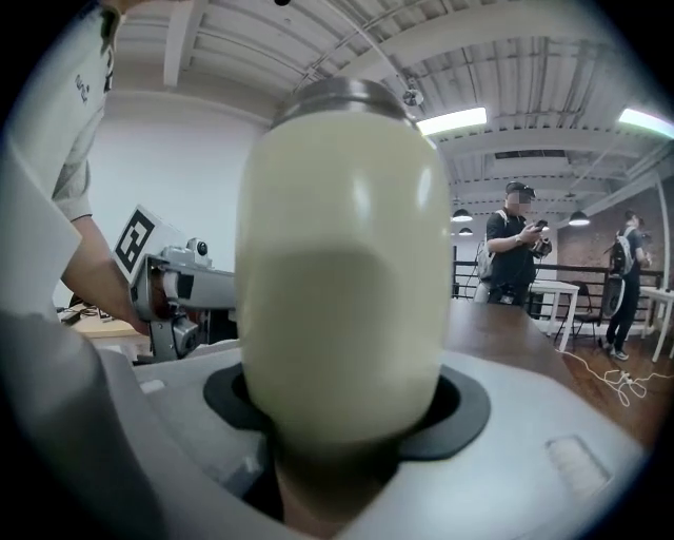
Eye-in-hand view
pixel column 373, row 186 vs pixel column 223, row 189 closest	pixel column 373, row 186
point-to-point distance pixel column 396, row 212–pixel column 451, row 180 (cm)	457
closer one (pixel column 396, row 212, pixel column 451, row 180)	pixel column 396, row 212
